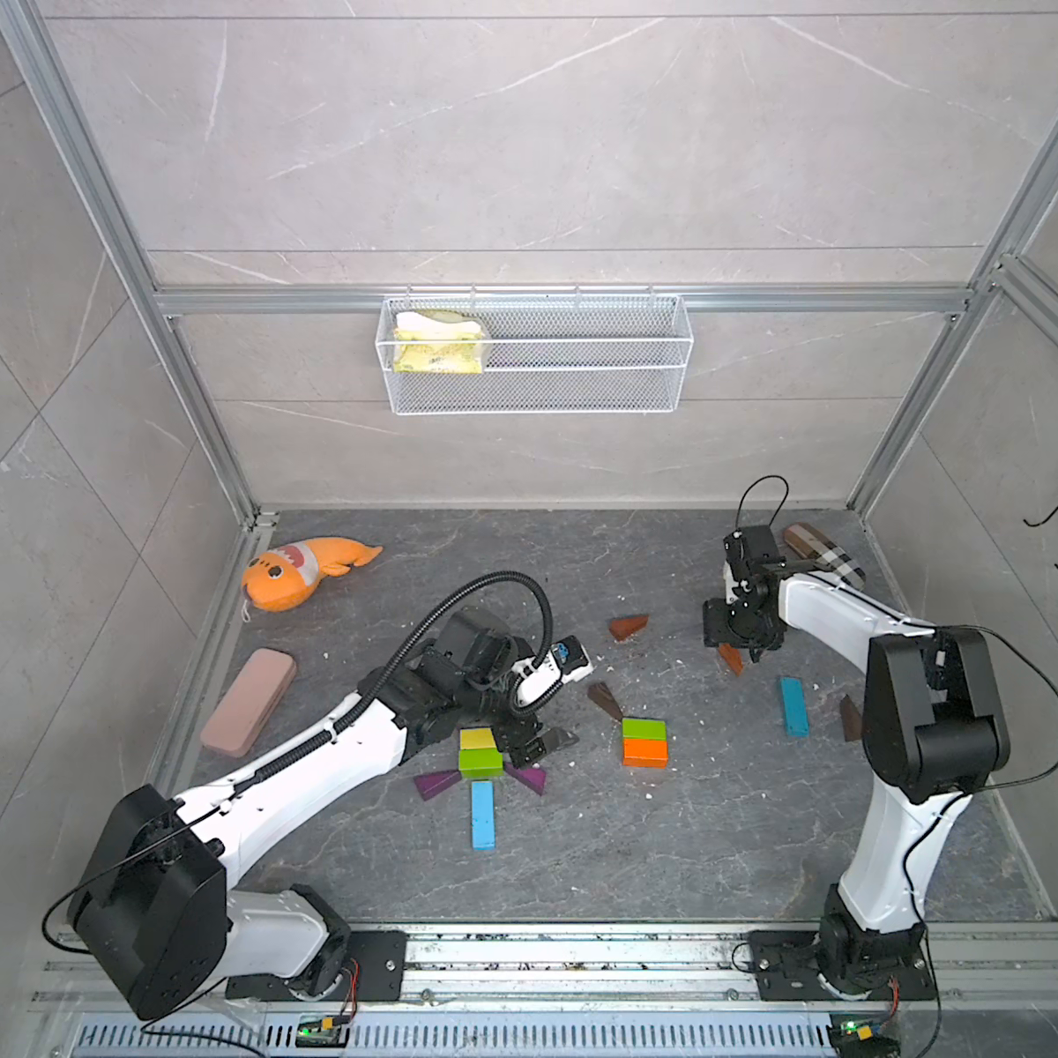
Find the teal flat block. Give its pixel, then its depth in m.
(795, 699), 0.965 m
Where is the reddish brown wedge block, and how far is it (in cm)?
(622, 627), 104.0 cm
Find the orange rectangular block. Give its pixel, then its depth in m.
(641, 753), 0.897 m
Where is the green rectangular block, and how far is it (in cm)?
(472, 762), 88.9 cm
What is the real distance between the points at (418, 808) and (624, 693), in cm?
34.5
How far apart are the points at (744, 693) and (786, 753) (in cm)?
10.4
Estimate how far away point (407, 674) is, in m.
0.612
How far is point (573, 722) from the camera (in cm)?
95.1
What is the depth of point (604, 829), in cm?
85.4
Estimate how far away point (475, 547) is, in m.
1.177
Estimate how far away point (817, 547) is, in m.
1.123
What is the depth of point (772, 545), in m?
0.821
